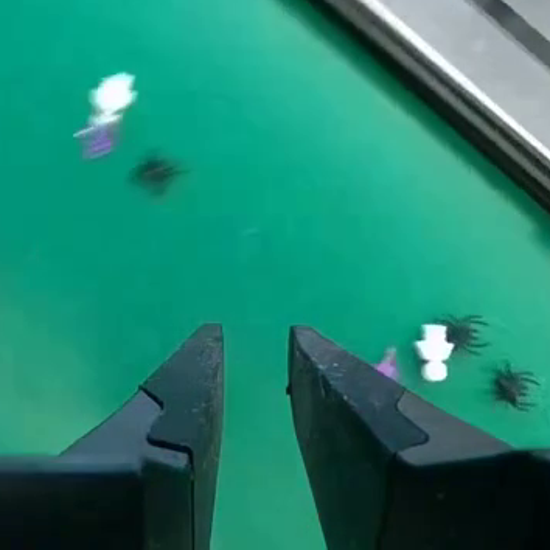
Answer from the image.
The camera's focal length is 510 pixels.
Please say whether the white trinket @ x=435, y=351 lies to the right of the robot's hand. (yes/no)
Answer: yes
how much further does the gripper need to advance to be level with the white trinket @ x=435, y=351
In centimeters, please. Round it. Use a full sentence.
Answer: Along the tool axis, the white trinket @ x=435, y=351 sits beyond the tool tip by 19 centimeters.
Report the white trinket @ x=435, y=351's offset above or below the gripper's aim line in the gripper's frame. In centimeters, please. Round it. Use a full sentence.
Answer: The TCP, moving up or down in the tool frame to center on the white trinket @ x=435, y=351, needs to go 11 centimeters down.
